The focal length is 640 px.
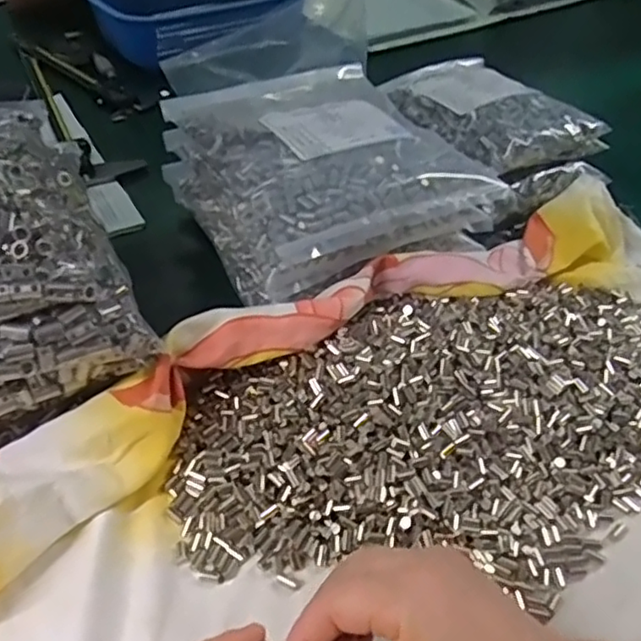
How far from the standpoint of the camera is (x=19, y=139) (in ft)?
1.362

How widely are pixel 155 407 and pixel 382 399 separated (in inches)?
5.33

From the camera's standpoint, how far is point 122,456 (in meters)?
0.364

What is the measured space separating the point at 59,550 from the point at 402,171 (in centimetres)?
32.2

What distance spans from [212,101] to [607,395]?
0.378 m

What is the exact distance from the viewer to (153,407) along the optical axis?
37.3 cm

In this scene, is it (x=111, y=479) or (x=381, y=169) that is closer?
(x=111, y=479)

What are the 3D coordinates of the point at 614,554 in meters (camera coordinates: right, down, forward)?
(0.162, 0.129, 0.356)

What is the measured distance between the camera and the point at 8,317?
0.331 meters

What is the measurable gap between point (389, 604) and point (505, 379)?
211 mm

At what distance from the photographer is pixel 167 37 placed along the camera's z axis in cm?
79.1

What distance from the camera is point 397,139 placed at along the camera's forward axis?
49.0 cm

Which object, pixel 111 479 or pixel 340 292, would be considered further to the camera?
pixel 340 292

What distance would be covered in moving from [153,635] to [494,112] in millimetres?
461

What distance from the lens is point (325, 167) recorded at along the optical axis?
44.9cm

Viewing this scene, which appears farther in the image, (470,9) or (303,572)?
(470,9)

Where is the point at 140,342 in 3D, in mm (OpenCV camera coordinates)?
(-101, 12, 364)

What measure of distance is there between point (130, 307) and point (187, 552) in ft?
0.462

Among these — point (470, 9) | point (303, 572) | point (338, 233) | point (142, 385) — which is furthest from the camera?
point (470, 9)

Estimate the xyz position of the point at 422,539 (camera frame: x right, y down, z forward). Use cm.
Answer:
(5.6, 12.1, 35.4)

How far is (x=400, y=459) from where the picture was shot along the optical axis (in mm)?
377

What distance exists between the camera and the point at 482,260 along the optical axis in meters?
0.506

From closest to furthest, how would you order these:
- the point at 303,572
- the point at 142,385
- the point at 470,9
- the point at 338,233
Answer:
the point at 303,572 < the point at 142,385 < the point at 338,233 < the point at 470,9
